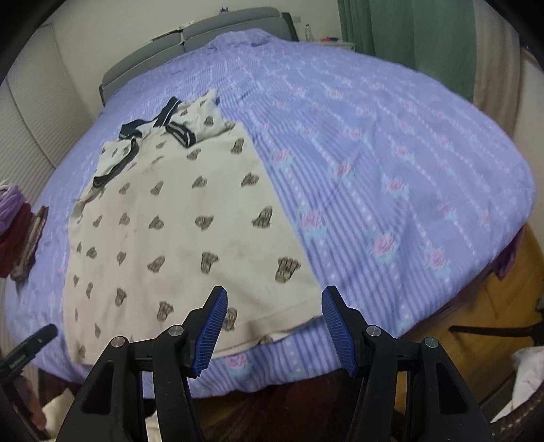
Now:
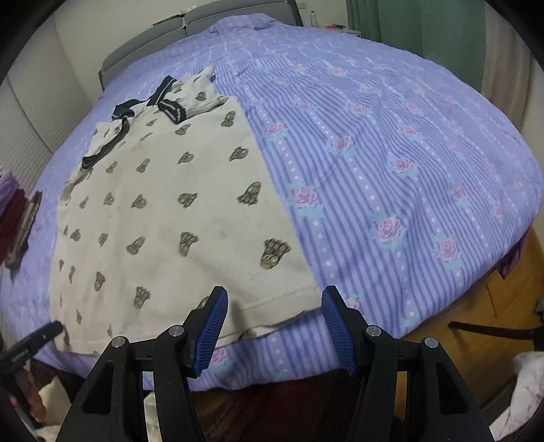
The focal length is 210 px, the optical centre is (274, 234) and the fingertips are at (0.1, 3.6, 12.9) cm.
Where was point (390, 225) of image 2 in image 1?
[385, 241]
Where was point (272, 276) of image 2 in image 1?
[285, 289]
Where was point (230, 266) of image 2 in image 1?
[249, 281]
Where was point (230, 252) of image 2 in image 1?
[248, 269]
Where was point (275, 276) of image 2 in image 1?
[288, 289]
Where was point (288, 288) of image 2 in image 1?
[299, 299]
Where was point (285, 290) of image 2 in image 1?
[296, 300]
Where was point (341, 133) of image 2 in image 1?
[340, 160]
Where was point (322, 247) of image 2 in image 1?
[327, 263]
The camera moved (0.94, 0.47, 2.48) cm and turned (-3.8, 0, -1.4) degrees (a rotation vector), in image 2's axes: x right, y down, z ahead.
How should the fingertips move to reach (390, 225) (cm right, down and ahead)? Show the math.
Same point in image 1: (385, 241)
Lens distortion: too large to triangulate
Estimated depth ≈ 14.1 cm
Right of the camera ≈ 8.7 cm
Down from the camera ≈ -0.6 cm
From the fingertips = (right, down, depth) − fingertips = (8.7, -0.6, 14.1) − (0.1, 3.6, 12.9) = (8.6, -4.2, 1.2) cm
Would closing now pinch that exact spot? no
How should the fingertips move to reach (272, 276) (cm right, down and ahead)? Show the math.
Same point in image 1: (285, 289)
Lens distortion: small
Without the rotation = (285, 289) rotated by (3.8, 0, 1.4) degrees = (284, 275)
Shift in x = 284 − 272 = 12 px
Pixels from centre = 284 − 274 = 10 px
Depth = (focal length × move right − pixels from centre × move ahead) ÷ shift = (210 × 0.94 − 10 × 2.48) ÷ 12 = (197.4 − 24.8) ÷ 12 = 172.6 ÷ 12 = 14.4 cm
Right of the camera ≈ -0.2 cm
Down from the camera ≈ 3.0 cm
From the fingertips = (right, down, depth) − fingertips = (-0.2, 3.0, 14.4) − (0.1, 3.6, 12.9) = (-0.3, -0.6, 1.5) cm
Would closing now pinch that exact spot? no
